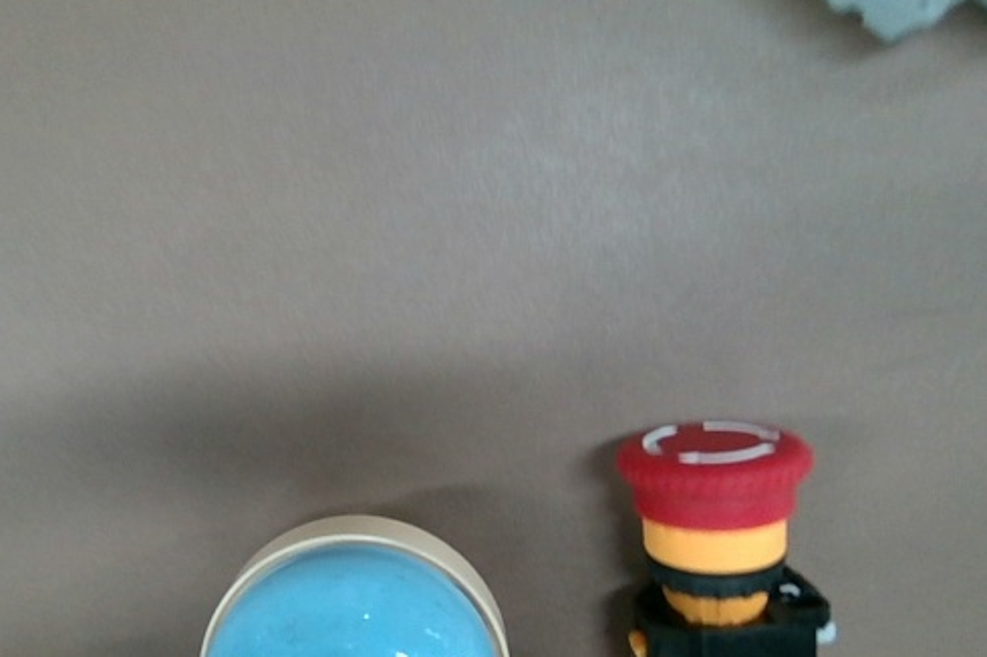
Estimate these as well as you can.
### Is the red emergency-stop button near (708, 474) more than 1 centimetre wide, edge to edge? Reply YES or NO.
YES.

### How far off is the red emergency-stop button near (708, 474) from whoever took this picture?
15.2 centimetres.

